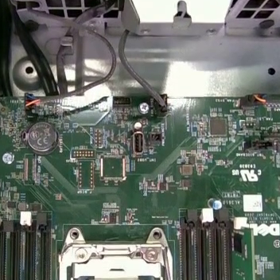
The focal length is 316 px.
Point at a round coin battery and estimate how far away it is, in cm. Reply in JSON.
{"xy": [41, 137], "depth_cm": 21.4}
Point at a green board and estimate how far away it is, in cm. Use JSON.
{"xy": [165, 176], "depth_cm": 21.7}
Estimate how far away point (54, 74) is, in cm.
24.3
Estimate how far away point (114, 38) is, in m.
0.240
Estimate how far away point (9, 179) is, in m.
0.217
